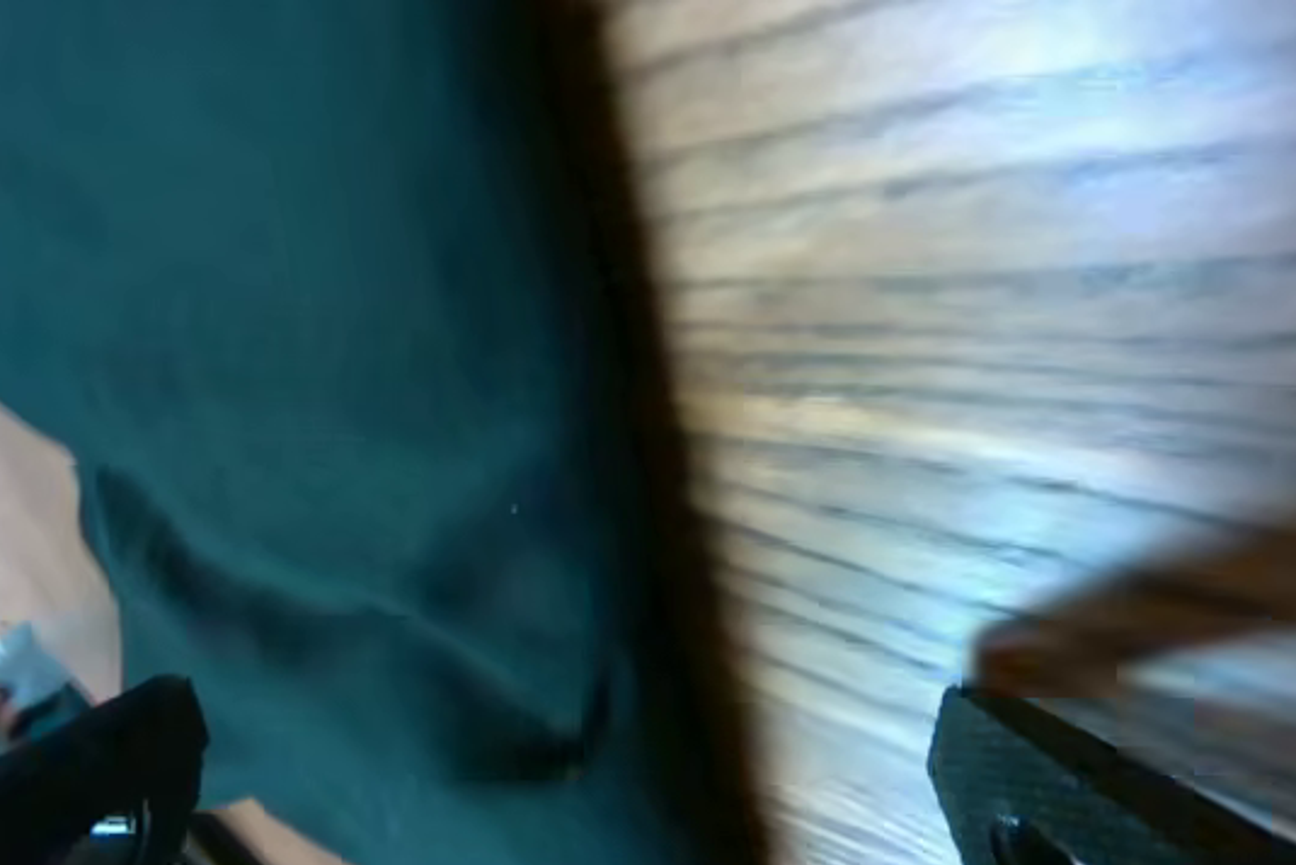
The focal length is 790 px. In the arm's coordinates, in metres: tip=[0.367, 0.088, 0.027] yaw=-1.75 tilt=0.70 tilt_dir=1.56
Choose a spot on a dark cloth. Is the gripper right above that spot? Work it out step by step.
Dark cloth: at (226, 241)
Spot straight below the gripper: (731, 560)
Gap right in the picture ≈ -0.095 m
Gap up in the picture ≈ 0.036 m
Picture right, in the arm's axes = (cos(yaw), sin(yaw)) = (cos(-1.75), sin(-1.75)) = (-0.178, -0.984)
Picture up, in the arm's axes = (-sin(yaw), cos(yaw)) = (0.984, -0.178)
Move = gap right · picture right + gap up · picture up = -0.095 · (-0.178, -0.984) + 0.036 · (0.984, -0.178) = (0.052, 0.087) m
Target = tip + move = (0.367, 0.088) + (0.052, 0.087) = (0.419, 0.175) m
Length of the move = √(0.052² + 0.087²) = 0.101 m
Lined up (within 0.02 m)? 0.101 ≥ 0.02, so no
